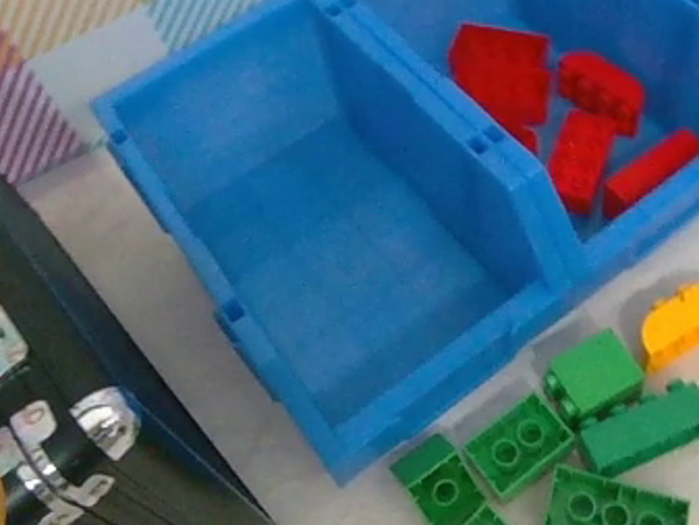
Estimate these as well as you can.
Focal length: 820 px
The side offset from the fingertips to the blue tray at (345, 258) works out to 3 centimeters left.
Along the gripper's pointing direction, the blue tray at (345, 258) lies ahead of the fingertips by 36 centimeters.
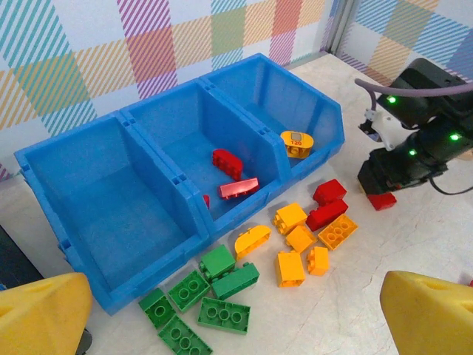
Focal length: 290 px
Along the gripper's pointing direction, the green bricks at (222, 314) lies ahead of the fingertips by 19 centimeters.
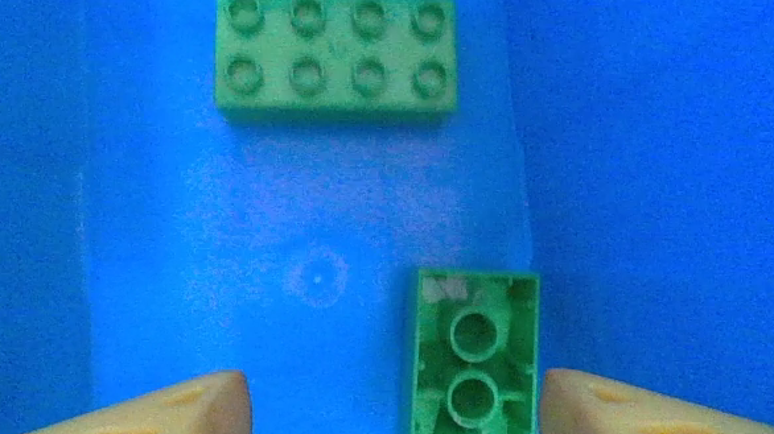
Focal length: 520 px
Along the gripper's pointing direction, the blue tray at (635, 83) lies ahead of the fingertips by 3 centimeters.
